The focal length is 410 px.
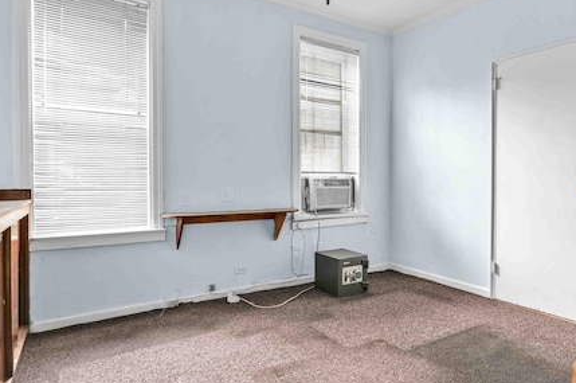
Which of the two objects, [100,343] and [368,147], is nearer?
[100,343]

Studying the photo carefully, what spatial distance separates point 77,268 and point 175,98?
1.42 m

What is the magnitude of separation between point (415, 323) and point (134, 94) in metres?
2.69

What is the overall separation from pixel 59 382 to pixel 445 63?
3.78 meters

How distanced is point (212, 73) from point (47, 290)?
1.99 m

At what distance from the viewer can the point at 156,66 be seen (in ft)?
10.7

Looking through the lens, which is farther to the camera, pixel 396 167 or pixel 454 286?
pixel 396 167

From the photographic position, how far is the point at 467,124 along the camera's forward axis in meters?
3.60

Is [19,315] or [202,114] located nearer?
[19,315]

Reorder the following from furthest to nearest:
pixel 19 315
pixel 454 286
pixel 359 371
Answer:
pixel 454 286
pixel 19 315
pixel 359 371

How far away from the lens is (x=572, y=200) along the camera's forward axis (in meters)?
2.77

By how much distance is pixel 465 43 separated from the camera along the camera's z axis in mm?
3592

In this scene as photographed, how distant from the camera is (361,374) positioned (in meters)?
2.19

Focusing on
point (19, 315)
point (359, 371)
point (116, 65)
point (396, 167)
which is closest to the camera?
point (359, 371)

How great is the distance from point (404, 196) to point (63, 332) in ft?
10.5

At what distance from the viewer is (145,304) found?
10.8 ft

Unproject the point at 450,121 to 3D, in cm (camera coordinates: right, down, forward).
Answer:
(155, -67, 377)

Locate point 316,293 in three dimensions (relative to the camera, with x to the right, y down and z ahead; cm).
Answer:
(27, 90, 367)

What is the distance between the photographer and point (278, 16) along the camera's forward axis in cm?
377

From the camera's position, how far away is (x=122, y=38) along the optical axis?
3.20 metres

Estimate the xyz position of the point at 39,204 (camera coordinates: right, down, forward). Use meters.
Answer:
(-1.65, 0.09, 2.97)

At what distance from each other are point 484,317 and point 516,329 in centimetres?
27

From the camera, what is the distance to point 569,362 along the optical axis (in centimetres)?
220
